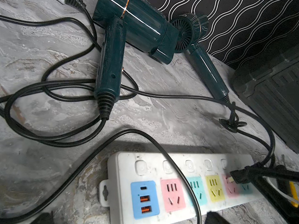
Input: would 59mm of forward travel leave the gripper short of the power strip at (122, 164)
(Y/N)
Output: Y
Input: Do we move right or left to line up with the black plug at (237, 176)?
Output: Right, as far as I can tell.
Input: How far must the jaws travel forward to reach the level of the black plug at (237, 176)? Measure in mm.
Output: Estimated 129mm.
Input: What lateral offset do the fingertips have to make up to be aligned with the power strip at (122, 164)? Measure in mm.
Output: That's 9mm to the left.
